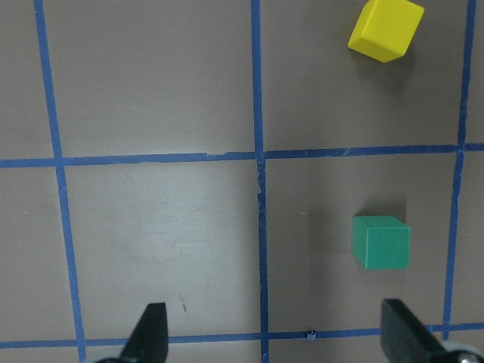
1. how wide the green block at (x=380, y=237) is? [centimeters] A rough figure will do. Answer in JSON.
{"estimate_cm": 7}
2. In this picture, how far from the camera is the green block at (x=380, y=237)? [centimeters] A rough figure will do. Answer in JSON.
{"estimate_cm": 39}
